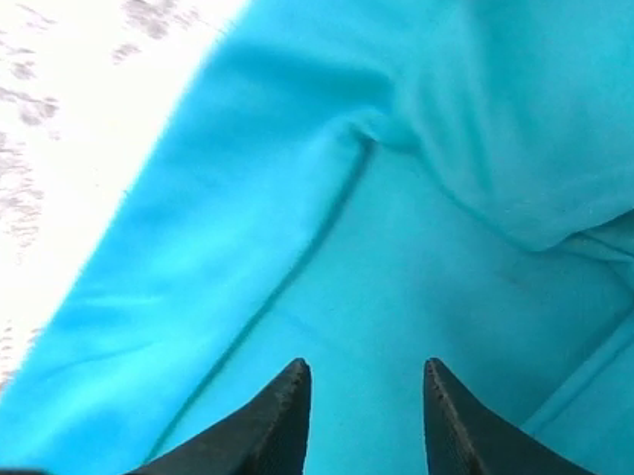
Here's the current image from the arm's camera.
Prompt: Okay, the spot at pixel (x=592, y=44) versus the spot at pixel (x=115, y=422): which one's closer to the camera? Answer in a sentence.
Response: It looks like the spot at pixel (x=592, y=44) is nearer.

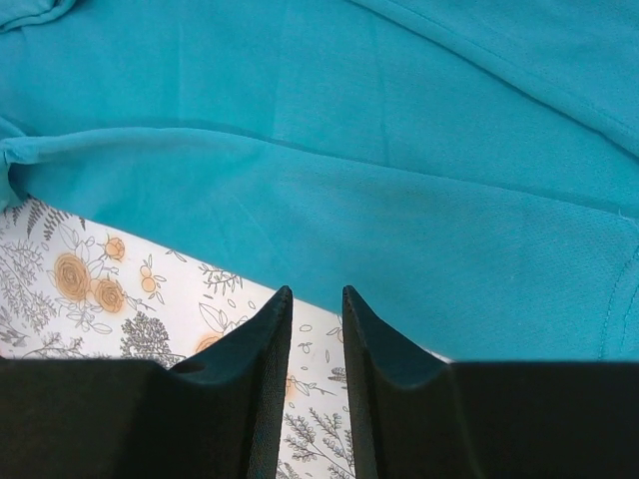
Prompt: Okay, the spot at pixel (x=577, y=145) versus the spot at pixel (x=147, y=35): which one's closer to the camera? Answer in a sentence.
Response: It looks like the spot at pixel (x=577, y=145) is nearer.

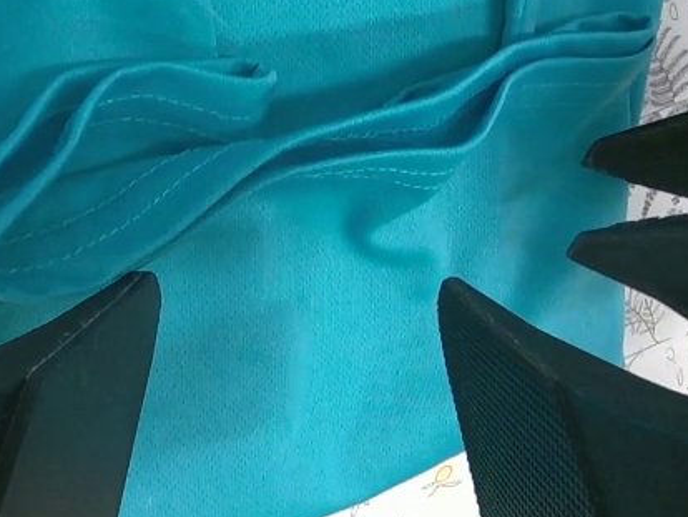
Prompt: Okay, the spot at pixel (x=326, y=178) versus the spot at pixel (x=358, y=494): which one's closer to the camera? Answer in a sentence.
Response: It looks like the spot at pixel (x=326, y=178) is nearer.

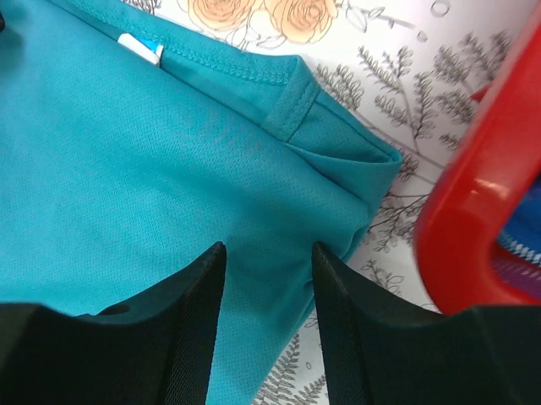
Prompt: Okay, the spot at pixel (x=407, y=105) versus the spot at pixel (x=32, y=293): which one's closer to the camera? Answer in a sentence.
Response: It looks like the spot at pixel (x=407, y=105) is nearer.

